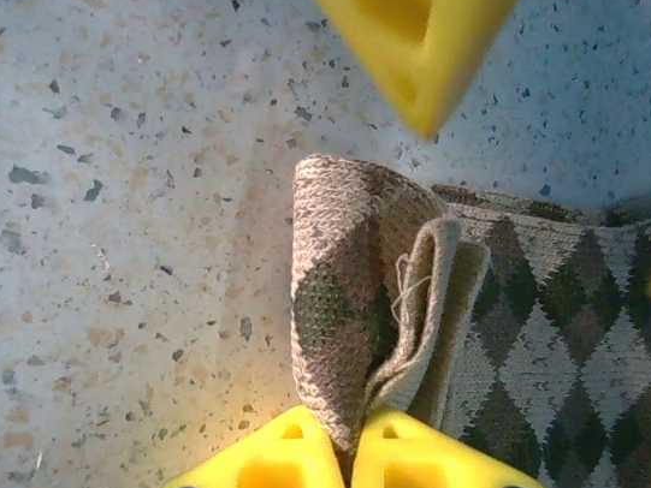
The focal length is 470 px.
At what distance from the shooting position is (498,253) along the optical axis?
115 millimetres

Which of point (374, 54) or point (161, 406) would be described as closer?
point (374, 54)

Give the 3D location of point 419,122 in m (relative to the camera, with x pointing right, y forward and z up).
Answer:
(0.014, 0.072, 0.018)

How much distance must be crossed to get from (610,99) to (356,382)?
12.7cm

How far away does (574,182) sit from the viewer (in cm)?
13.8

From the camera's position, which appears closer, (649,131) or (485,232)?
(485,232)

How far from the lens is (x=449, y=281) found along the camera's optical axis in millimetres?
97

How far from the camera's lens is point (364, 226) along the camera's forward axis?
89 millimetres

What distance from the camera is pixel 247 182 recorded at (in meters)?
0.10

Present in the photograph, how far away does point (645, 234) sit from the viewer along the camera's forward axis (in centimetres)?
13.1

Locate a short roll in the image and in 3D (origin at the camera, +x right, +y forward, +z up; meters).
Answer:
(353, 292), at (0.005, 0.086, -0.009)

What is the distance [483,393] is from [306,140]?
0.238ft

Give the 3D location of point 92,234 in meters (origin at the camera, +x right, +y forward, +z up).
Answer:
(-0.042, 0.086, 0.002)

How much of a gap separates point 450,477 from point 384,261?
3.9 centimetres

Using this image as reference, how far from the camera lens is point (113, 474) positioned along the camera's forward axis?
0.280 feet

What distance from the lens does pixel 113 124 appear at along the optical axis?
0.09 meters

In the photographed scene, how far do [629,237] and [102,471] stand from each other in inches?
5.54

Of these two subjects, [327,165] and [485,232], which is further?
[485,232]
